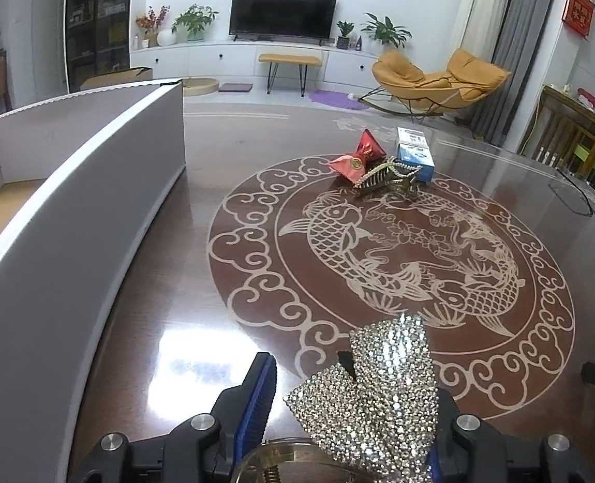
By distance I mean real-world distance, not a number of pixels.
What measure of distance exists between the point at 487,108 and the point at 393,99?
2.695 feet

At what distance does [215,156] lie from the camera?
364 millimetres

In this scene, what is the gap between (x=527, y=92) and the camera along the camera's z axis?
1840 millimetres

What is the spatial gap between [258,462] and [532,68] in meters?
2.868

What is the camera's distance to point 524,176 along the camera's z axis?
466mm

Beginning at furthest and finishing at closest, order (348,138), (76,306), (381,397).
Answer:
(348,138) → (76,306) → (381,397)

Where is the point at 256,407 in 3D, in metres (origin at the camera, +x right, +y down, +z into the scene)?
(-0.013, 0.048, 0.084)

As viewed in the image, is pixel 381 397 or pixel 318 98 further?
pixel 318 98

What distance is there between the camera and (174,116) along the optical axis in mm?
275

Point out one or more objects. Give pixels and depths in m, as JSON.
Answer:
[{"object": "white cardboard box", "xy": [82, 212], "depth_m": 0.150}, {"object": "carp inlay", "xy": [392, 253], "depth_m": 0.259}]

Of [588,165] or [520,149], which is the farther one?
[520,149]

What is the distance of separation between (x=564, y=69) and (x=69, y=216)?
2.907 metres

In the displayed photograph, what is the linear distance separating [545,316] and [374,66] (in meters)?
2.098

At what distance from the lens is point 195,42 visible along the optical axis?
92.91 inches

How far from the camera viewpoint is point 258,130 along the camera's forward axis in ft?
1.425

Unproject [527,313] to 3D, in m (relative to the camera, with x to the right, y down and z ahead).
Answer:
(0.199, 0.058, 0.218)

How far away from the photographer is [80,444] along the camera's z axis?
0.120m

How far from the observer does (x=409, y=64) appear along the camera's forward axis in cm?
195.3
